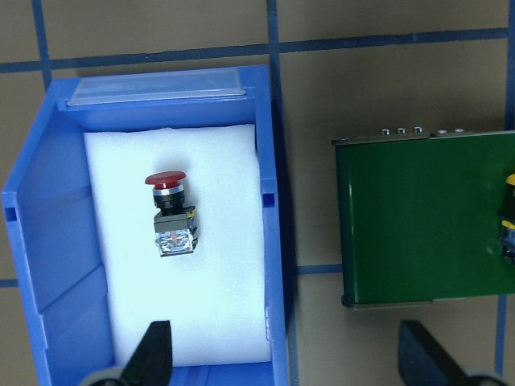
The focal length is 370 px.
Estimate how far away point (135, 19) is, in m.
0.377
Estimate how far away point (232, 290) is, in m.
0.390
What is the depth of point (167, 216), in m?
0.348
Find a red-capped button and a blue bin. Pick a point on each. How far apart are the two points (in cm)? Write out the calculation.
Red-capped button: at (174, 213), depth ≈ 35.2 cm
Blue bin: at (273, 240), depth ≈ 26.9 cm
Offset across the image ≈ 9.2 cm
Depth offset = 35.2 - 26.9 = 8.3 cm
Total distance = √(offset across the image² + depth offset²) = √(9.2² + 8.3²) = 12.4 cm
